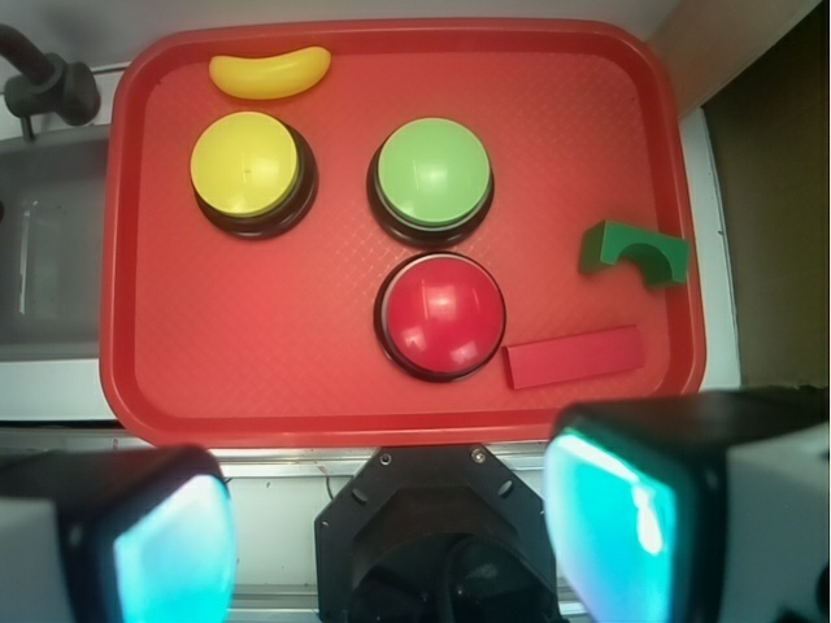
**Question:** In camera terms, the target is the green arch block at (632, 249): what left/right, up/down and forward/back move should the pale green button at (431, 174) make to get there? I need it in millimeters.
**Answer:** 138 millimeters to the right, then 44 millimeters down, then 15 millimeters forward.

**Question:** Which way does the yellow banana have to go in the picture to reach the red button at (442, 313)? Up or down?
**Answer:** Down.

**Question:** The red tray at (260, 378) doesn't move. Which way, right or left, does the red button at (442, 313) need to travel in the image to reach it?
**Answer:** Left.

